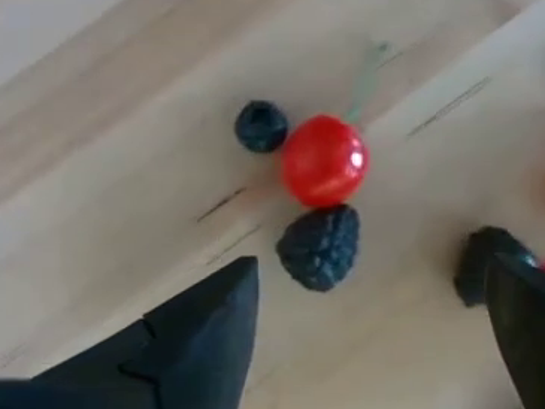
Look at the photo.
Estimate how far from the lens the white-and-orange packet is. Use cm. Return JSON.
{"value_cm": null}

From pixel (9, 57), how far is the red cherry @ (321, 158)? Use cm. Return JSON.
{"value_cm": 9.0}

